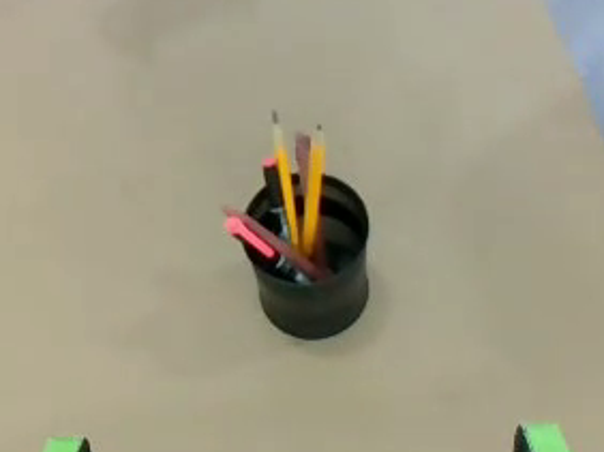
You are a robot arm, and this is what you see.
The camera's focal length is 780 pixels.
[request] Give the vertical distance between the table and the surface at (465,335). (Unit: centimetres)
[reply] 0.0 centimetres.
